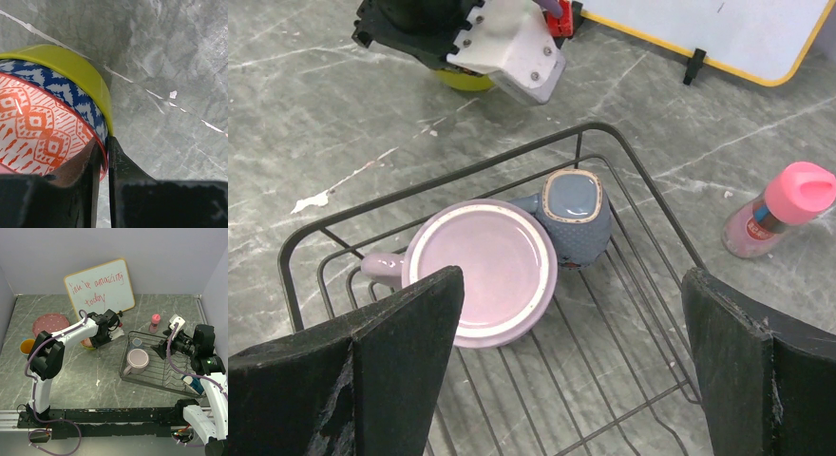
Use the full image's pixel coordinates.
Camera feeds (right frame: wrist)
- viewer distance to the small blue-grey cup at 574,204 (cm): 29.0
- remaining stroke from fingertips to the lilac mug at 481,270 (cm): 7.3
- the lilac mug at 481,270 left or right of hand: left
